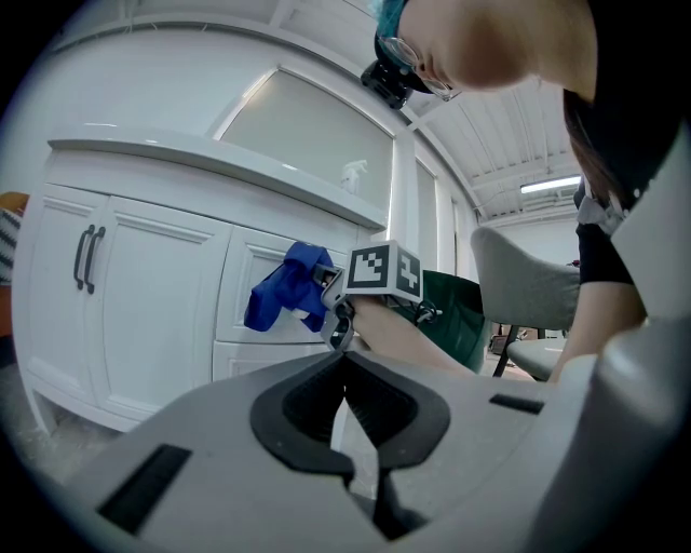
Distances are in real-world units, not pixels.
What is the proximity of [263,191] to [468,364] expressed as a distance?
0.90 metres

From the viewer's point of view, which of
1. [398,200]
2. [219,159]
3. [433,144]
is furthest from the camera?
[433,144]

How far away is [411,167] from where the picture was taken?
1.59 m

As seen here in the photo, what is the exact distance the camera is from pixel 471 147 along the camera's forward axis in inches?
67.60

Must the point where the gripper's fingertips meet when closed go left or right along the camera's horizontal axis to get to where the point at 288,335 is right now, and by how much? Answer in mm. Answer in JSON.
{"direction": "left", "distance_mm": 125}

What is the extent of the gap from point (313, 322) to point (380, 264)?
180mm

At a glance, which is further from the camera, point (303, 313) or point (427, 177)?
point (427, 177)

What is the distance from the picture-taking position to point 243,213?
0.29 metres

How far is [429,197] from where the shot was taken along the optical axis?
2.04m

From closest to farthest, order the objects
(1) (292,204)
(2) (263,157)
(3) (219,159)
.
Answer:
(3) (219,159) < (2) (263,157) < (1) (292,204)

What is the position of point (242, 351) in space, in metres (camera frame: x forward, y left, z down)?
(0.273, 0.199, 0.152)

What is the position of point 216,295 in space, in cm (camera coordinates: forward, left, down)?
(25.6, 23.5, 3.9)

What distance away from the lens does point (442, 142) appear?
71.11 inches

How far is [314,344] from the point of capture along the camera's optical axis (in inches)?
14.19

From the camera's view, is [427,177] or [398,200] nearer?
[398,200]

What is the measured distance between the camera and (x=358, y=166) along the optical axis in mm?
525

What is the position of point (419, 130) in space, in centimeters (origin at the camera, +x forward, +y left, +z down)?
(159.5, -98.9, -188.4)

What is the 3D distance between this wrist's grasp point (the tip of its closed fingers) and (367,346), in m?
0.12

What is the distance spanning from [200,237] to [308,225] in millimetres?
227

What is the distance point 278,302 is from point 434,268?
6.983 feet

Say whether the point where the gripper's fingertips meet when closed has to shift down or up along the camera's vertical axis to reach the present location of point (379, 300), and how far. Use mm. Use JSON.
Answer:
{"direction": "up", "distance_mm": 21}

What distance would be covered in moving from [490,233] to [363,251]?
411mm

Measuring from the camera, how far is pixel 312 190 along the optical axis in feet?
1.08

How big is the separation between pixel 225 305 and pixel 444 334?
29.99 inches

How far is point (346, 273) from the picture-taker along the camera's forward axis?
0.658ft

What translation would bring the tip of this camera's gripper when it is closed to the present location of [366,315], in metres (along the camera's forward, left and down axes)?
(0.084, -0.020, -0.002)
